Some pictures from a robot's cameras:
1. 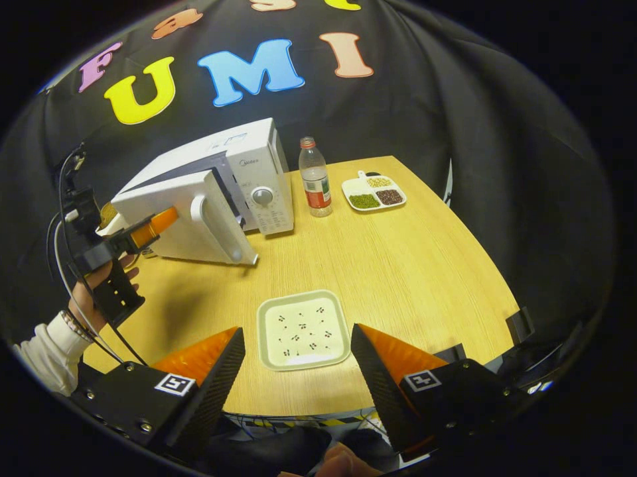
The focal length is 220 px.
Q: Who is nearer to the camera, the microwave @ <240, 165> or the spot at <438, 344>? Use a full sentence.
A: The nearer to the camera, of the microwave @ <240, 165> and the spot at <438, 344>, is the spot at <438, 344>.
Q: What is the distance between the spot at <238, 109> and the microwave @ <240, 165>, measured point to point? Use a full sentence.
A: As the crow flies, the spot at <238, 109> to the microwave @ <240, 165> is 47.0 cm.
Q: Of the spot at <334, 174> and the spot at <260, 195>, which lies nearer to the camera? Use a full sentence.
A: When the spot at <334, 174> and the spot at <260, 195> are compared by distance to the camera, the closer is the spot at <260, 195>.
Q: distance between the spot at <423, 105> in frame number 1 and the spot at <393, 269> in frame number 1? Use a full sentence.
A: A straight line from the spot at <423, 105> in frame number 1 to the spot at <393, 269> in frame number 1 would be 76.2 cm long.
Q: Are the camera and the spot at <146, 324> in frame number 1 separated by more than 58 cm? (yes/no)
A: no
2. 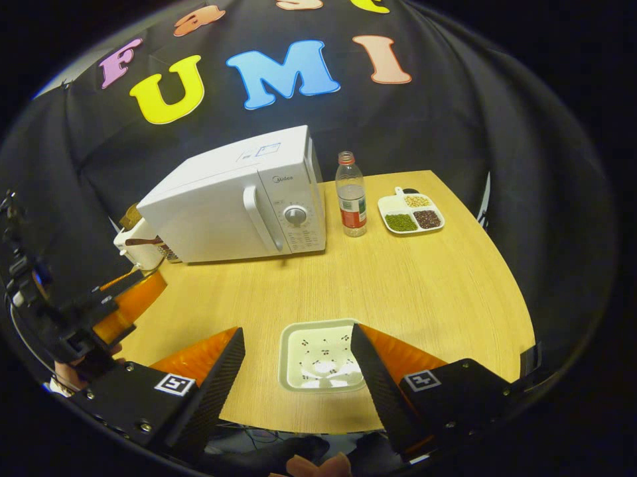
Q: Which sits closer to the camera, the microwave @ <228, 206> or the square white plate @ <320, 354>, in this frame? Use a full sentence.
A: The nearer to the camera, of the microwave @ <228, 206> and the square white plate @ <320, 354>, is the square white plate.
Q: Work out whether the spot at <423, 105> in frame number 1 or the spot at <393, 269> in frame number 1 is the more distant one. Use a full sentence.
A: For the spot at <423, 105> in frame number 1 versus the spot at <393, 269> in frame number 1, the deeper object is the spot at <423, 105> in frame number 1.
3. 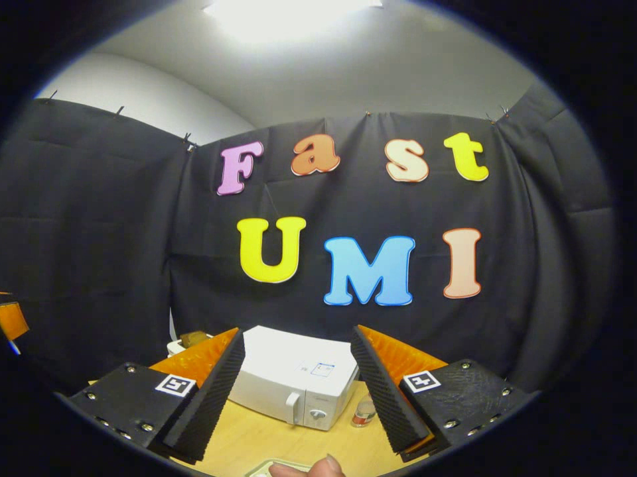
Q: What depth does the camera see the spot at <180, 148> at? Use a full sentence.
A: The distance from the camera to the spot at <180, 148> is 109.0 cm.
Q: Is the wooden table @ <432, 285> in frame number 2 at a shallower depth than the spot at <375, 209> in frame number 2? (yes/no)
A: yes
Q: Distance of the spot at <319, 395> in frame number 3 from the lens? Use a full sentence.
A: The z-distance from the camera to the spot at <319, 395> in frame number 3 is 31.8 cm.
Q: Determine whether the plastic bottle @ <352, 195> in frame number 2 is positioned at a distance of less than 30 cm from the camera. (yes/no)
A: no
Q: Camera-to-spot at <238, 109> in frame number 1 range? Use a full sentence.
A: Seen from the camera, the spot at <238, 109> in frame number 1 lies at a depth of 59.1 cm.
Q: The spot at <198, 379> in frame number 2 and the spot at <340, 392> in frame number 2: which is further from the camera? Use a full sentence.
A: Checking the spot at <198, 379> in frame number 2 against the spot at <340, 392> in frame number 2, the farther from the camera turns out to be the spot at <340, 392> in frame number 2.
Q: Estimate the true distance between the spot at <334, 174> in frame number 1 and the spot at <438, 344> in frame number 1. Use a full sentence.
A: The estimated distance from the spot at <438, 344> in frame number 1 to the spot at <334, 174> in frame number 1 is 62.4 cm.
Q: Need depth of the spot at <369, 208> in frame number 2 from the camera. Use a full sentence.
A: Looking through the camera, the spot at <369, 208> in frame number 2 is about 57.7 cm away.
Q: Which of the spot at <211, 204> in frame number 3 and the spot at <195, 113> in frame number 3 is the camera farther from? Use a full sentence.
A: Comparing the spot at <195, 113> in frame number 3 and the spot at <211, 204> in frame number 3, the more distant object is the spot at <195, 113> in frame number 3.
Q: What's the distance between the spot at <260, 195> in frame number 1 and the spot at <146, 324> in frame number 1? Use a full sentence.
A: The distance from the spot at <260, 195> in frame number 1 to the spot at <146, 324> in frame number 1 is 44.3 cm.
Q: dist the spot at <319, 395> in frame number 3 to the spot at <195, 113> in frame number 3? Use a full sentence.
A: The Euclidean distance from the spot at <319, 395> in frame number 3 to the spot at <195, 113> in frame number 3 measures 279.9 cm.
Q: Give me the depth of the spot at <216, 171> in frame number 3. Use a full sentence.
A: From where the picture was taken, the spot at <216, 171> in frame number 3 is about 104.9 cm away.
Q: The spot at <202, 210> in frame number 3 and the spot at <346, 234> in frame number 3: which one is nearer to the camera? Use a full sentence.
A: Of the spot at <202, 210> in frame number 3 and the spot at <346, 234> in frame number 3, the one in front from the camera's view is the spot at <346, 234> in frame number 3.
